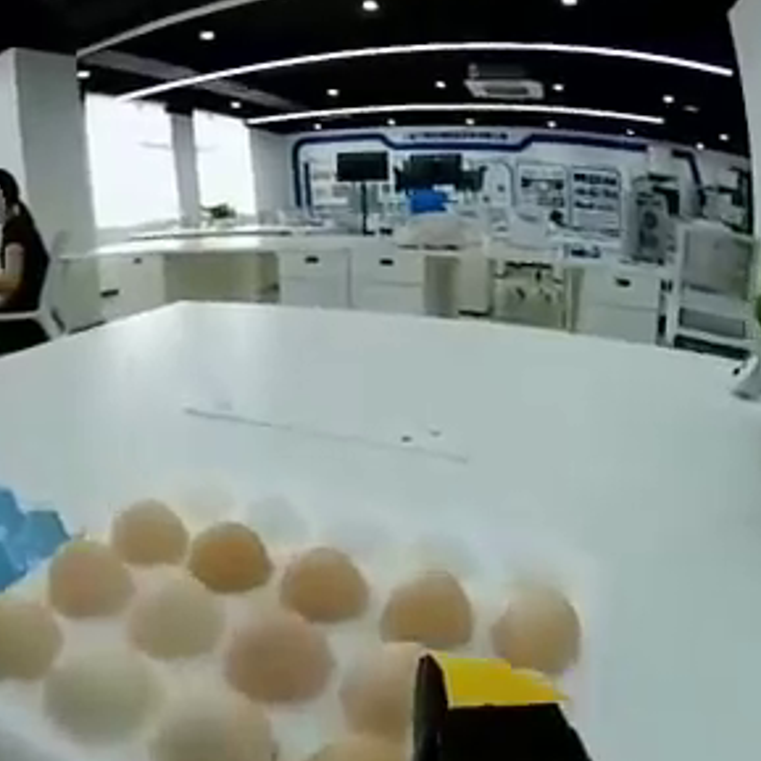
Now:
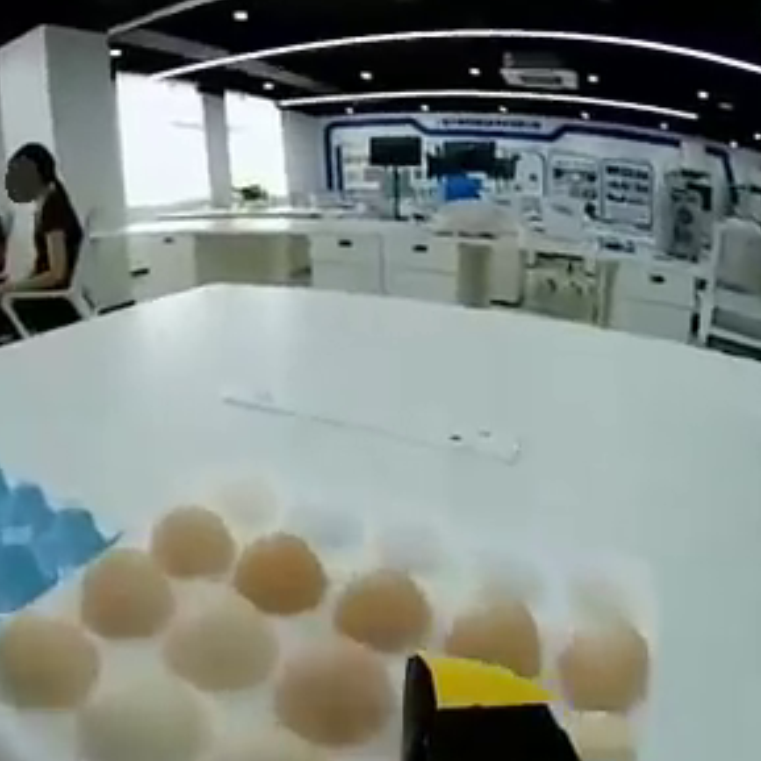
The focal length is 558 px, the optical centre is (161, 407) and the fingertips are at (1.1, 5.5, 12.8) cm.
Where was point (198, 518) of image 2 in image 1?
[153, 512]
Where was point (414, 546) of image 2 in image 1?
[357, 532]
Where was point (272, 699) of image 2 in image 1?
[222, 665]
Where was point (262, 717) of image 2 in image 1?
[212, 681]
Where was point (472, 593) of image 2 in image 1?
[407, 571]
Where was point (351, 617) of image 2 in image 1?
[294, 593]
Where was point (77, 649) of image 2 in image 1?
[45, 627]
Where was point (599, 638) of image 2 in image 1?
[531, 609]
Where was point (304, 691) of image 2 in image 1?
[251, 658]
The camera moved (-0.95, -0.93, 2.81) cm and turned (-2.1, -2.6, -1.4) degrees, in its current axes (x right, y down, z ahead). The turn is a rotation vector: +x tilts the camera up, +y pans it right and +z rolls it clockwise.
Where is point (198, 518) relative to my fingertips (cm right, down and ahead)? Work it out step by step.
In image 1: (153, 512)
Lens distortion: small
With the camera's turn undone = (153, 512) rotated by (2.1, 2.6, 1.4) degrees = (176, 491)
Shift in y = 491 - 518 = -27 px
Pixels from centre = 491 - 407 = 84 px
Depth = (focal length * move down - pixels from centre * move ahead) / shift = (558 * (-0.93) - 84 * 2.81) / (-27) = (-518.94 - 236.04) / (-27) = -754.98 / (-27) = 28.0 cm
Right of the camera = (x - centre x) * depth / focal length = (198 - 161) * 28.0 / 558 = 1.9 cm
Down from the camera = (y - centre y) * depth / focal length = (518 - 407) * 28.0 / 558 = 5.6 cm
From the fingertips = (right, down, depth) - fingertips = (1.9, 5.6, 28.0) - (1.1, 5.5, 12.8) = (0.8, 0.1, 15.2) cm
If I closed now, would that point be between the fingertips? no
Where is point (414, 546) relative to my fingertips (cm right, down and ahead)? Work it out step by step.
In image 1: (357, 532)
Lens distortion: too large to triangulate
Depth ~ 26.7 cm
Right of the camera ~ 13.4 cm
Down from the camera ~ 7.4 cm
From the fingertips = (right, down, depth) - fingertips = (13.4, 7.4, 26.7) - (1.1, 5.5, 12.8) = (12.3, 1.9, 13.9) cm
If I closed now, would that point be between the fingertips? no
